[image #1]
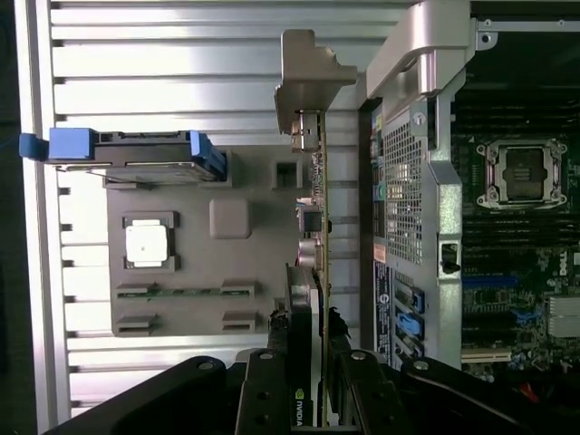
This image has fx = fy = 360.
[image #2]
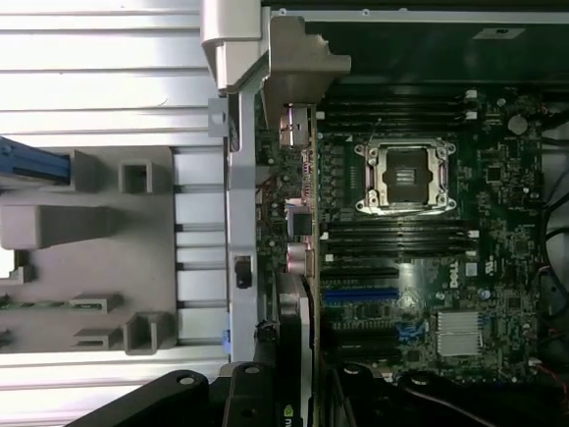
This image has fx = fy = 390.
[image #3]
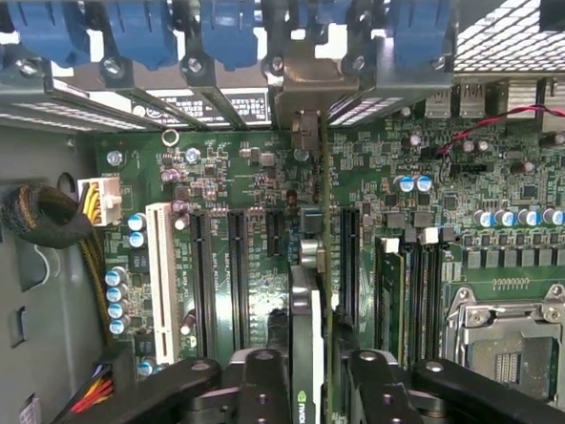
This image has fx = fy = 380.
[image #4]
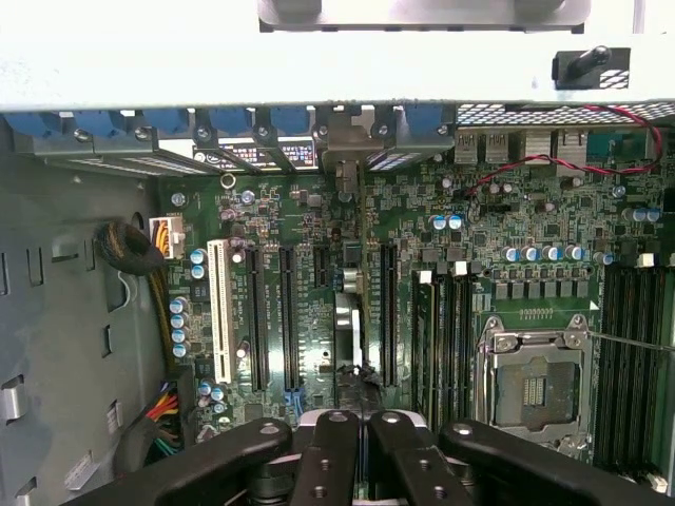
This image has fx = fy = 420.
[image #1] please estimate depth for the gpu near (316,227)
It's about 148 mm away.
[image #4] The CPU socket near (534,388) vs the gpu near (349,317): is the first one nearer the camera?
No
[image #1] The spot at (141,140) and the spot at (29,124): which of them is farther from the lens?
The spot at (29,124), I'd say.
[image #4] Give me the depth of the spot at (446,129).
I'd estimate 140 mm.
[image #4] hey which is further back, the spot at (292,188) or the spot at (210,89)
The farther one is the spot at (292,188).
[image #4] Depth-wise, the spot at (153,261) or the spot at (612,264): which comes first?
I'd say the spot at (153,261).
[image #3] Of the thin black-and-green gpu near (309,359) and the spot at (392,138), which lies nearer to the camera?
Pretty sure it's the thin black-and-green gpu near (309,359).
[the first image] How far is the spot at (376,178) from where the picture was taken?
Somewhere near 374 mm.
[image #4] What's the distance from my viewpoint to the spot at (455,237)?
255 mm, roughly.
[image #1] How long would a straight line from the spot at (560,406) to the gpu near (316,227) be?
The distance is about 385 mm.
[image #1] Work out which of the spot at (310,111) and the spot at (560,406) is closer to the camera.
I'd say the spot at (310,111).
